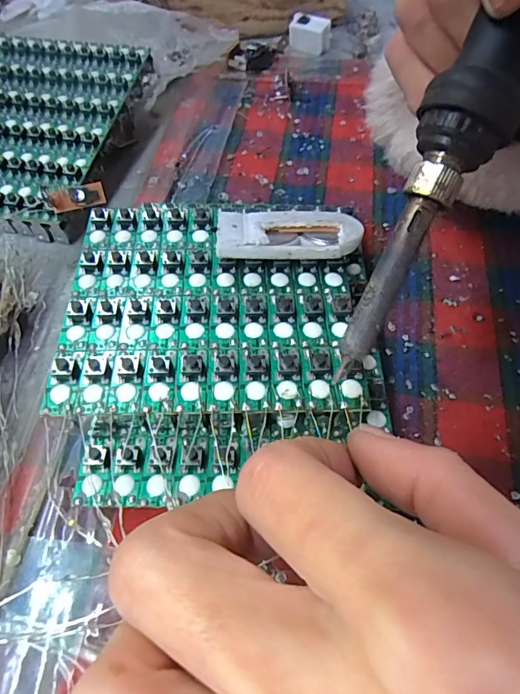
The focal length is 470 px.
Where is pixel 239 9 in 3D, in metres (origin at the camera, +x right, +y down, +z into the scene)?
(-0.014, -0.233, 0.327)

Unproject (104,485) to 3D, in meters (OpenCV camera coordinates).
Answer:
(-0.045, 0.040, 0.137)

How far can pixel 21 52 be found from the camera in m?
0.263

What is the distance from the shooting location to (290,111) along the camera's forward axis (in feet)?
0.926

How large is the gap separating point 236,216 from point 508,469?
12.6cm

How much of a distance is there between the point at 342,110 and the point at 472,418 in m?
0.205

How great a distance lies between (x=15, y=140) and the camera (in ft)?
0.762

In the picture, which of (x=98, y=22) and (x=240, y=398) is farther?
(x=98, y=22)

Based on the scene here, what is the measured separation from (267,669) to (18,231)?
0.217 metres

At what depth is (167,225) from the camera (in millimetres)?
177

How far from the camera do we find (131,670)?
7.3 centimetres

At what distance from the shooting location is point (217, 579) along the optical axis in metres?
0.078

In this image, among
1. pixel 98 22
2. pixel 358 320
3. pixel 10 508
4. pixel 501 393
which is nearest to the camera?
pixel 358 320

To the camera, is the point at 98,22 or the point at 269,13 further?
the point at 269,13

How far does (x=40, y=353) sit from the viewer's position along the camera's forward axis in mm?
184

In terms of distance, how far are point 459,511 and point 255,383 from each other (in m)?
0.065

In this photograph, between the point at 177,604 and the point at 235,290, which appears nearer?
the point at 177,604

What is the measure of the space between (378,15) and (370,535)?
0.420 metres

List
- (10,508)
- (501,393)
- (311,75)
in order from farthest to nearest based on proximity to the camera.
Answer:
1. (311,75)
2. (501,393)
3. (10,508)

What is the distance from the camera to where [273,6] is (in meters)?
0.331

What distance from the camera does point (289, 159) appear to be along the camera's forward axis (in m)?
0.253

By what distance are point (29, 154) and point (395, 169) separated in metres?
0.181

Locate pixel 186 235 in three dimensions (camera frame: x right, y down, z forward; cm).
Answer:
(-2.7, -4.2, 17.6)
